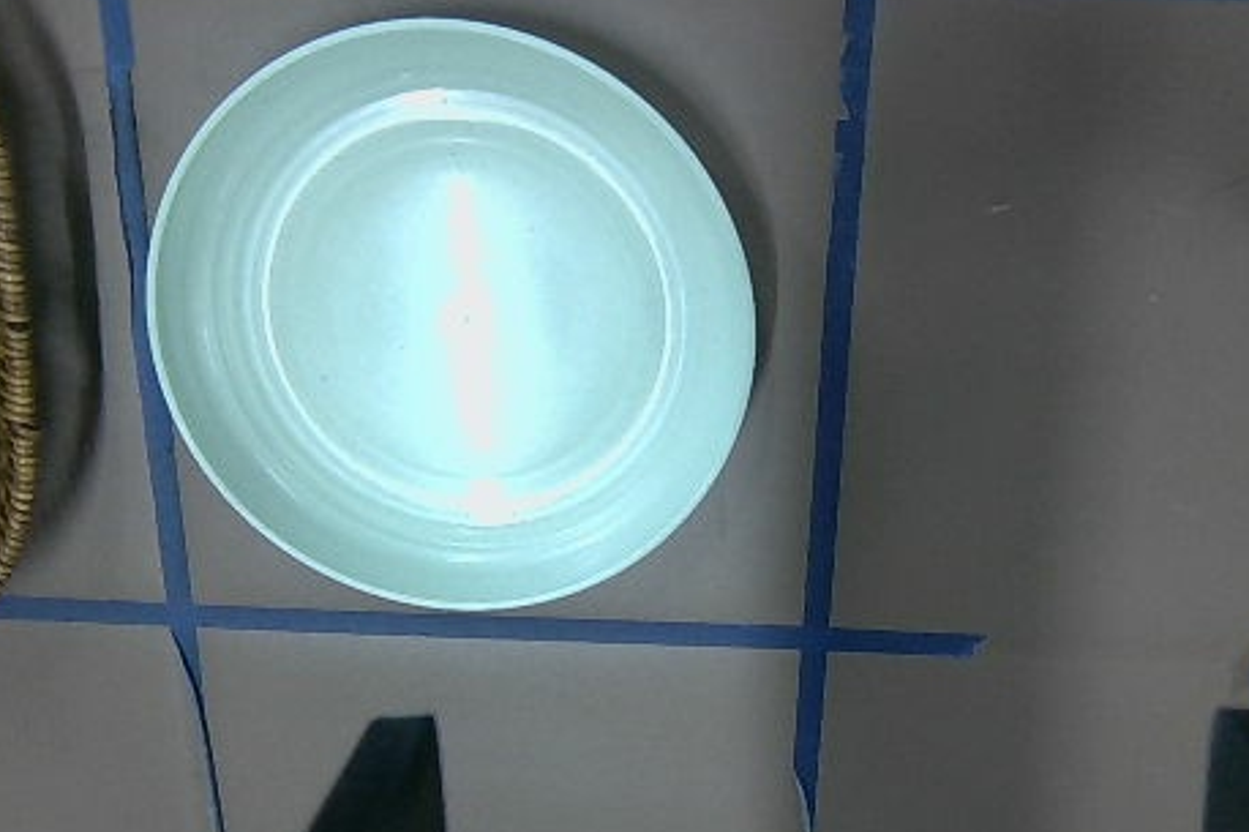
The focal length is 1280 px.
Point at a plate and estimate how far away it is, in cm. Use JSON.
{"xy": [451, 285], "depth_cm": 42.8}
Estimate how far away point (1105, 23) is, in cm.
40.4
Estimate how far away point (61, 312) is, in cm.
44.0
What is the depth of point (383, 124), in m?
0.41
